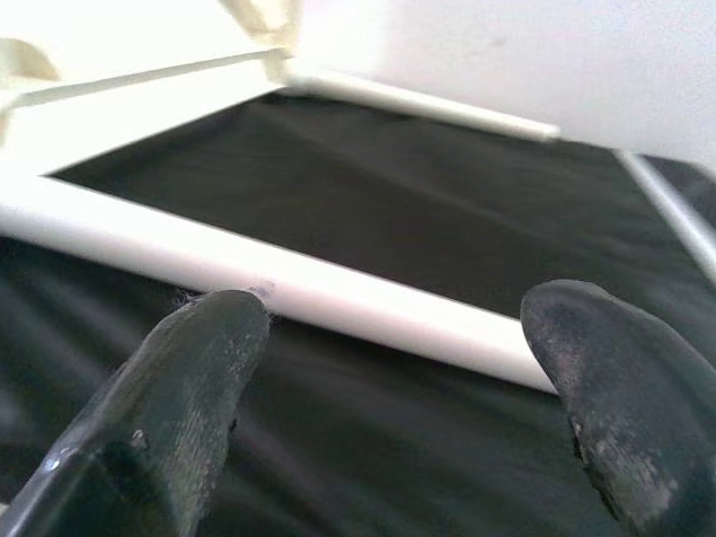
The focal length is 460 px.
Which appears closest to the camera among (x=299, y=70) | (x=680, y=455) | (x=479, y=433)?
(x=680, y=455)

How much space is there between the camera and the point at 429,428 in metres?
0.199

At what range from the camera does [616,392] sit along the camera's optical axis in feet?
0.228

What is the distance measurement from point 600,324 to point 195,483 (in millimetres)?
68

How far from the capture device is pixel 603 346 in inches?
2.89

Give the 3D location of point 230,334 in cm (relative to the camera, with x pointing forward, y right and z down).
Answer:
(8.1, -2.3, 1.2)

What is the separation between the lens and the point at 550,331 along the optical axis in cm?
8.7

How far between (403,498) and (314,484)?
35 mm

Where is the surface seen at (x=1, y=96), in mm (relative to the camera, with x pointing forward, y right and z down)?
(246, -194, -93)

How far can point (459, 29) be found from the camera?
1.997 feet

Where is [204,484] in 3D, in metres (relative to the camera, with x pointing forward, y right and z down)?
(0.068, -0.023, 0.032)

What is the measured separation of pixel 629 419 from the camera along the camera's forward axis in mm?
66

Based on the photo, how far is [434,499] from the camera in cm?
17.6

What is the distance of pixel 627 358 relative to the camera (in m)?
0.069

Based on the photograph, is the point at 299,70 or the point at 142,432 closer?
the point at 142,432

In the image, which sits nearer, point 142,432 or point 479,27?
point 142,432

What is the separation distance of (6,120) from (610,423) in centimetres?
31.6

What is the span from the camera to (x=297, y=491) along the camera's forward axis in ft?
0.551

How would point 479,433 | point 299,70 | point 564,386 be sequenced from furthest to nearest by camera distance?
point 299,70 > point 479,433 > point 564,386

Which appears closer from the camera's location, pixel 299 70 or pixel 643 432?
pixel 643 432

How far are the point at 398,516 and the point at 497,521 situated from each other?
3.7 cm

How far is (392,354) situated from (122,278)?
142mm
